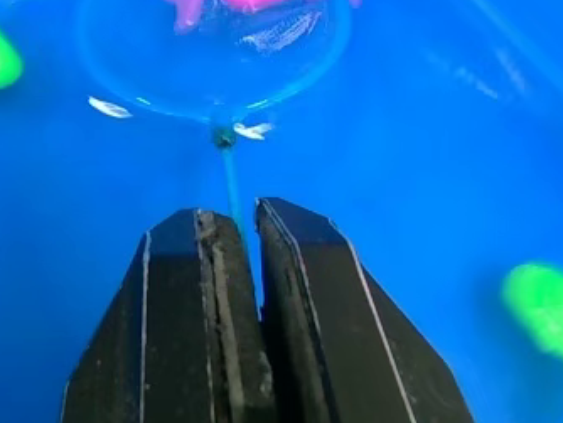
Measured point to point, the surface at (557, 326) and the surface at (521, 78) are 7.3 cm apart.
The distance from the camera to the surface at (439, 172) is 17.4 cm.
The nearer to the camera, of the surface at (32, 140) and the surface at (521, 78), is the surface at (32, 140).
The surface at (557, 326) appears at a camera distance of 14.2 cm.
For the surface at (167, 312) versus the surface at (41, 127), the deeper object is the surface at (41, 127).
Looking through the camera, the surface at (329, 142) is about 17.4 cm away.
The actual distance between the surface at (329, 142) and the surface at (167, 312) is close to 11.4 cm.
